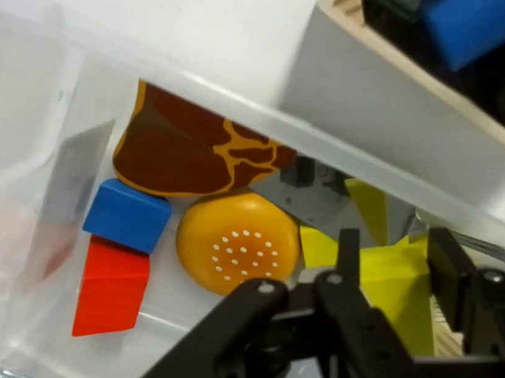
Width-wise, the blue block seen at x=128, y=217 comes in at four centimetres.
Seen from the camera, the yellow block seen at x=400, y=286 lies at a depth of sixteen centimetres.
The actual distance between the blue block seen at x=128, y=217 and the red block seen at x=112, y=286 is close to four centimetres.
